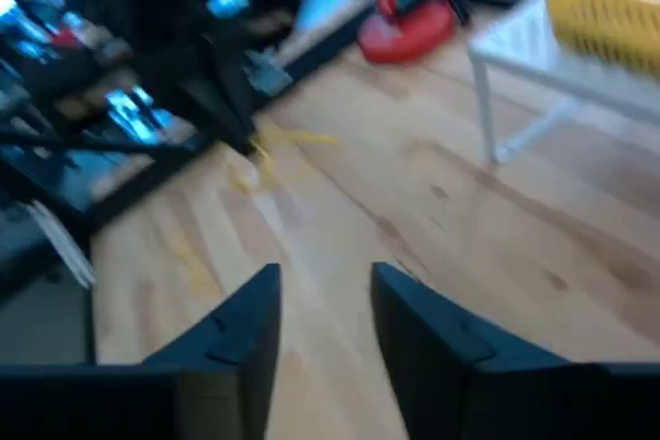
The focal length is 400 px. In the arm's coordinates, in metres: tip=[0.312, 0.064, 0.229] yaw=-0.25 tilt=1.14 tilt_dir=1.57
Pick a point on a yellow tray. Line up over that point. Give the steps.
Yellow tray: at (628, 31)
Going straight down, the gripper lands: below the image
Error right in the image ≈ 0.152 m
Error up in the image ≈ 0.167 m
Image right, in the arm's axes = (cos(yaw), sin(yaw)) = (cos(-0.25), sin(-0.25)) = (0.969, -0.247)
Image up, in the arm's axes = (-sin(yaw), cos(yaw)) = (0.247, 0.969)
Move = error right × image right + error up × image up = 0.152 × (0.969, -0.247) + 0.167 × (0.247, 0.969) = (0.189, 0.124) m
Goal = tip + move = (0.312, 0.064) + (0.189, 0.124) = (0.501, 0.188) m
Length of the move = √(0.189² + 0.124²) = 0.226 m
Lined up to begin with (within 0.02 m)? 0.226 ≥ 0.02, so no
